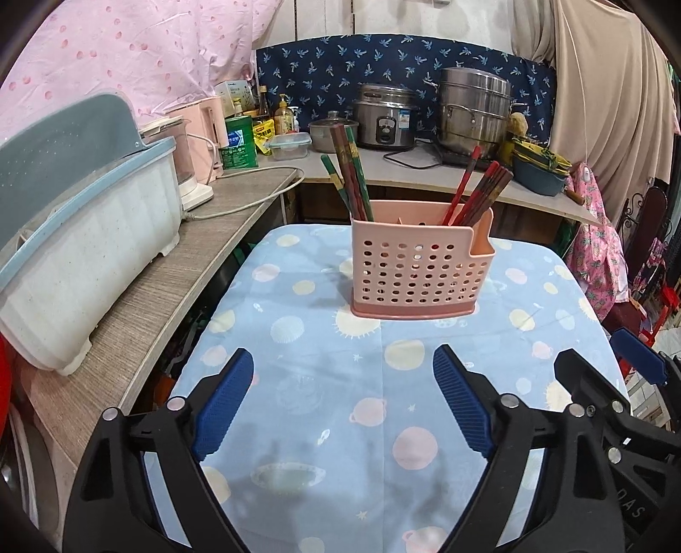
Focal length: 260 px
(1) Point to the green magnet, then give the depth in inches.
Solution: not in the image
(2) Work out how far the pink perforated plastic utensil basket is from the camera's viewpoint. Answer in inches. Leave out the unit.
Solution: 11.7
